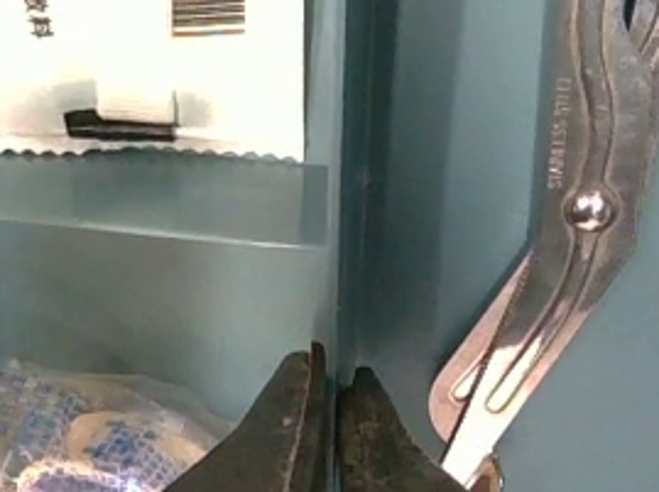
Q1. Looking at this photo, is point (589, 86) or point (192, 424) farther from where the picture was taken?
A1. The more distant is point (192, 424).

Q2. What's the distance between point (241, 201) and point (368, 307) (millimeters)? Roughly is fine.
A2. It's about 31 mm.

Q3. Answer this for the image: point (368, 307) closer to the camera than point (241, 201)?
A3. Nope

